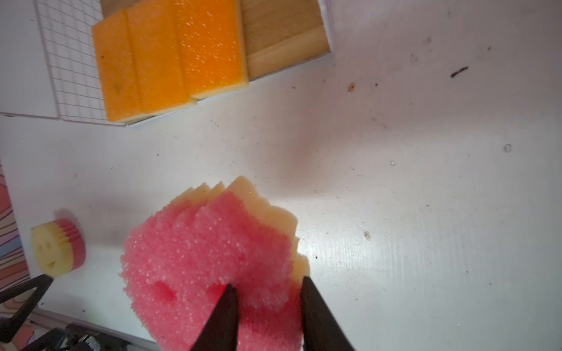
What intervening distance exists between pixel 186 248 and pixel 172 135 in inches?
8.95

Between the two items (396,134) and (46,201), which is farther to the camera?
(46,201)

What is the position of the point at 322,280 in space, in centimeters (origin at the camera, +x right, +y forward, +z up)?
(4.6, 23.1, -11.0)

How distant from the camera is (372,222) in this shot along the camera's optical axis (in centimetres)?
20.7

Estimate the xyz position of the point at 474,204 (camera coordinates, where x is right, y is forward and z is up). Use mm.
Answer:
(161, 181, -22)

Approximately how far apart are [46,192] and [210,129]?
44.6cm

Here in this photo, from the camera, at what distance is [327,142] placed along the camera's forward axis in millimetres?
209

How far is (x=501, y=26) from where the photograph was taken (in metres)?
0.161

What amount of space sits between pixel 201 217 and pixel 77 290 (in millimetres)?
559

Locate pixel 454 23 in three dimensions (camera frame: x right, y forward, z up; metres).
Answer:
(0.136, 0.168, 0.113)

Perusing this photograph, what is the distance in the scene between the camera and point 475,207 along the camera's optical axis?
0.181 metres

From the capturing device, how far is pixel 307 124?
0.697 ft

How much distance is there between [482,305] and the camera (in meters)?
0.190

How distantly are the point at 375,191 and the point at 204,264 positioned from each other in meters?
0.172

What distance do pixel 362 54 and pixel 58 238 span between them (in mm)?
552

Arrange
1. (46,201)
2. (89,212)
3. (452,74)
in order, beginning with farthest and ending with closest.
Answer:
(46,201) > (89,212) > (452,74)

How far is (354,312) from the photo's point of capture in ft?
0.739

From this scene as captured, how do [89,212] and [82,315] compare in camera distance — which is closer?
[89,212]

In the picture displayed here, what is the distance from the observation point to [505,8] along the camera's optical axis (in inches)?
6.26

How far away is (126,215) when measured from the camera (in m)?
0.321

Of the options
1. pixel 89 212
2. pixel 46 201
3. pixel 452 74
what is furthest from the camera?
pixel 46 201

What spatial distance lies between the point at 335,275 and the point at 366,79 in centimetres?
18.9

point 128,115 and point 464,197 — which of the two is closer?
point 464,197
